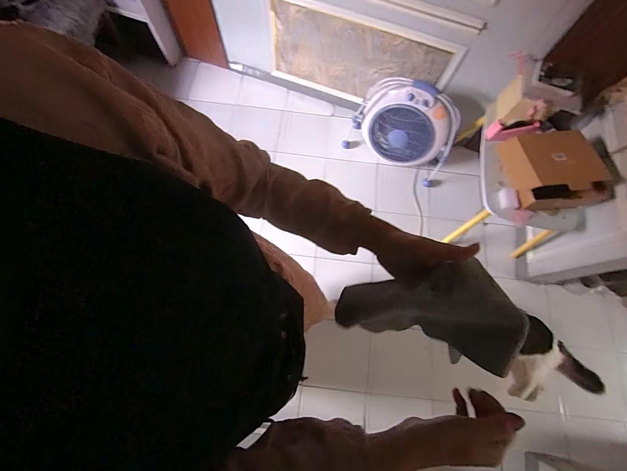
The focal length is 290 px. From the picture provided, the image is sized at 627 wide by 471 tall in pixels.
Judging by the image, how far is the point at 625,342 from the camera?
4.708 ft

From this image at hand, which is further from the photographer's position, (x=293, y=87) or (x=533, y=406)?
(x=293, y=87)

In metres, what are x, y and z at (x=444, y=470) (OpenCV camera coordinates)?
(0.585, 1.044, 1.274)

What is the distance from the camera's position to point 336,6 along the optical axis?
137.7 cm

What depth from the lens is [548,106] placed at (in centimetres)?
114.9

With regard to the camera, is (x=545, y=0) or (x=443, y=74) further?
(x=443, y=74)

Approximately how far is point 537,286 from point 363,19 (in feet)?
5.34

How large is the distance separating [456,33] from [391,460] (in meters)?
1.59

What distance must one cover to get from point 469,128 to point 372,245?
1.56 m

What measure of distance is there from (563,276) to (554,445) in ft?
2.54

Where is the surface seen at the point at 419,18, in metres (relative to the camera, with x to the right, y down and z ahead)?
(0.477, -0.975, 1.288)

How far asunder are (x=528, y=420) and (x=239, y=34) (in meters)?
2.56

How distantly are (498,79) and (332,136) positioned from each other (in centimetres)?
88.3

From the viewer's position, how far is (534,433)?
1324 millimetres

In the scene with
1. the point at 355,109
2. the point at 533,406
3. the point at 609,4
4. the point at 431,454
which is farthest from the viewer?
the point at 355,109

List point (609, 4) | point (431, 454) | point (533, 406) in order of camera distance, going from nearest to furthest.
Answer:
point (431, 454) < point (609, 4) < point (533, 406)

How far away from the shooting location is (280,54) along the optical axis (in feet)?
5.71

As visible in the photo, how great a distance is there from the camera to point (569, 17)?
3.457ft

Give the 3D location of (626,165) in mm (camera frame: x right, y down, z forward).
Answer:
(1208, -269, 1104)

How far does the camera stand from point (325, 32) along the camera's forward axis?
1.50m

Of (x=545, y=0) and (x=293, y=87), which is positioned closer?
(x=545, y=0)

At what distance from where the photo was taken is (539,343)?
136.9 centimetres

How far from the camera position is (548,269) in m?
1.37
